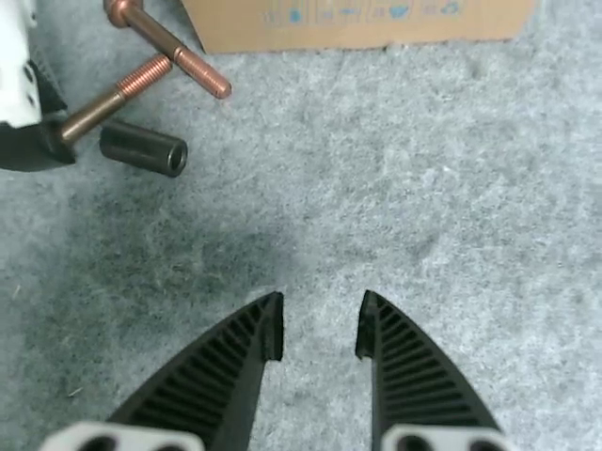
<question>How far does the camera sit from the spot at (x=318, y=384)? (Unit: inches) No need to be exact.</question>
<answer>~7 inches.</answer>
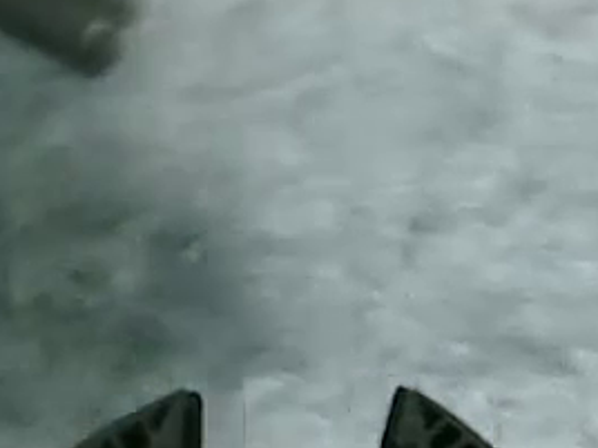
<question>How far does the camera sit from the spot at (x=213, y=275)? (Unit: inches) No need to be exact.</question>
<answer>~7 inches.</answer>
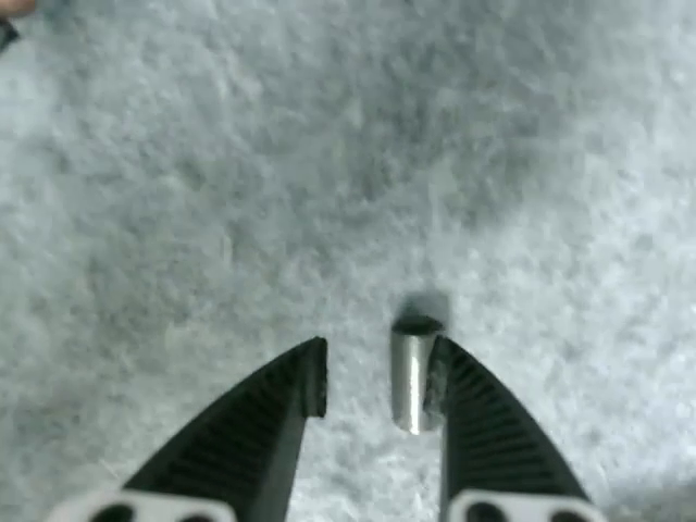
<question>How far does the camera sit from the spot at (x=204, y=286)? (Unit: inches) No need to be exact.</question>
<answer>~6 inches.</answer>
